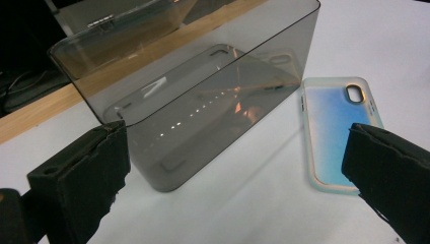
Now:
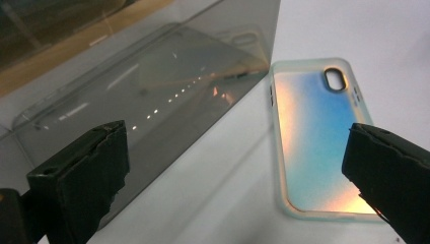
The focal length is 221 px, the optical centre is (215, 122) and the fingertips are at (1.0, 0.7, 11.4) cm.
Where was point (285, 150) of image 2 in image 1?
[312, 144]
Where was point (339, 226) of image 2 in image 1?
[353, 198]
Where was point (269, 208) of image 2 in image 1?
[300, 183]
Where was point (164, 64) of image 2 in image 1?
[212, 75]
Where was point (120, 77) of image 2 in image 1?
[176, 85]
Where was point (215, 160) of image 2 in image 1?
[257, 149]
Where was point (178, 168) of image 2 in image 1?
[228, 154]
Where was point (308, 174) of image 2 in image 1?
[331, 161]
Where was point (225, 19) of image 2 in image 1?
[264, 43]
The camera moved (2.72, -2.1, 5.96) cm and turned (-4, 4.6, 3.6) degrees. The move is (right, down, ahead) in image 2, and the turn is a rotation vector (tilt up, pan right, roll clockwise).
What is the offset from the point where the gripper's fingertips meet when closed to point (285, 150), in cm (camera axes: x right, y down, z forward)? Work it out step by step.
Same point in image 1: (312, 144)
Lens distortion: small
With the camera's turn undone = (312, 144) rotated by (4, -4.6, -3.6) degrees = (292, 123)
Shift in y = 123 - 150 = -27 px
Pixels from centre = 123 - 122 = 1 px
Depth = (focal length * move down - pixels from centre * move ahead) / shift = (221 * (-2.1) - 1 * 5.96) / (-27) = (-464.1 - 5.96) / (-27) = -470.06 / (-27) = 17.4 cm
Right of the camera = (x - centre x) * depth / focal length = (285 - 215) * 17.4 / 221 = 5.5 cm
Down from the camera = (y - centre y) * depth / focal length = (150 - 122) * 17.4 / 221 = 2.2 cm
From the fingertips = (right, down, depth) - fingertips = (5.5, 2.2, 17.4) - (1.0, 0.7, 11.4) = (4.5, 1.5, 6.0) cm
Would closing now pinch that exact spot? no
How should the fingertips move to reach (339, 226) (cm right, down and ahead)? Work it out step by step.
Same point in image 1: (353, 198)
Lens distortion: small
With the camera's turn undone = (353, 198) rotated by (4, -4.6, -3.6) degrees = (331, 171)
Shift in y = 171 - 226 = -55 px
Pixels from centre = 171 - 122 = 49 px
Depth = (focal length * move down - pixels from centre * move ahead) / shift = (221 * (-2.1) - 49 * 5.96) / (-55) = (-464.1 - 292.04) / (-55) = -756.14 / (-55) = 13.7 cm
Right of the camera = (x - centre x) * depth / focal length = (339 - 215) * 13.7 / 221 = 7.7 cm
Down from the camera = (y - centre y) * depth / focal length = (226 - 122) * 13.7 / 221 = 6.4 cm
From the fingertips = (right, down, depth) - fingertips = (7.7, 6.4, 13.7) - (1.0, 0.7, 11.4) = (6.7, 5.7, 2.3) cm
Would closing now pinch that exact spot? no
